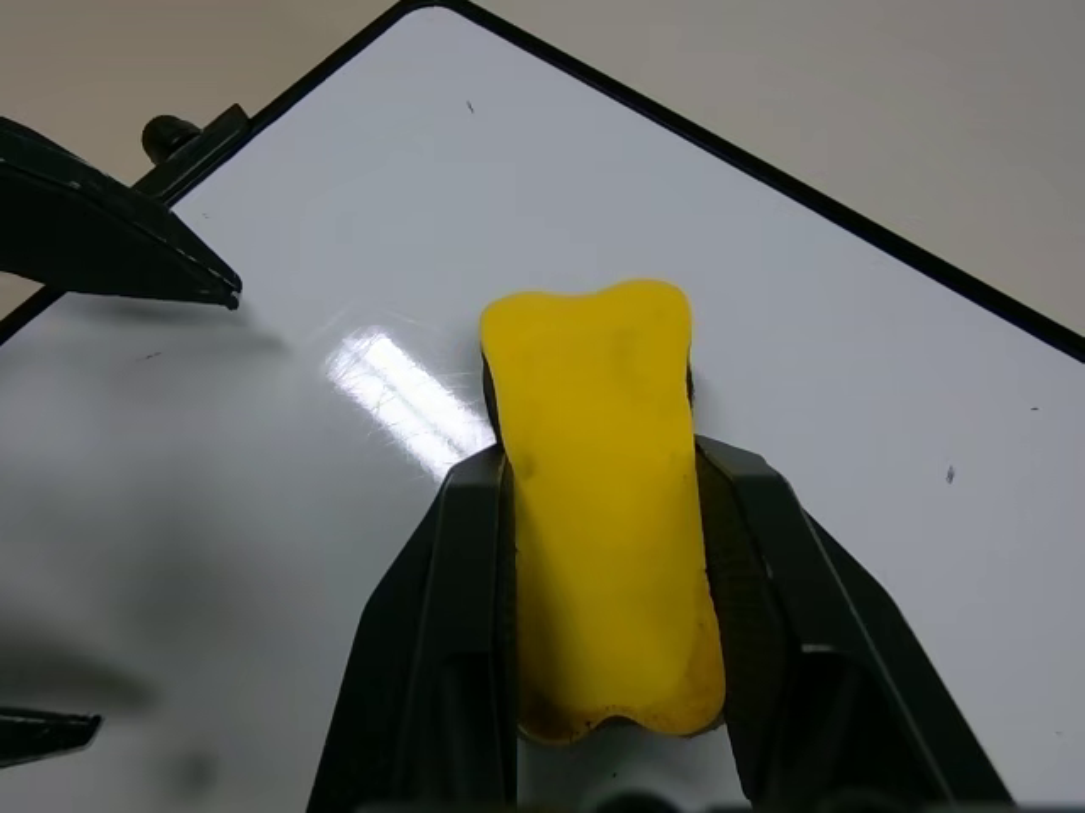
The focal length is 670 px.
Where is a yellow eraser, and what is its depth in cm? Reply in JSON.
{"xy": [616, 613], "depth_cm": 8.9}
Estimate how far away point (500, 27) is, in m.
0.153
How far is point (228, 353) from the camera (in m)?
0.129
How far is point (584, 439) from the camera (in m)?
0.098
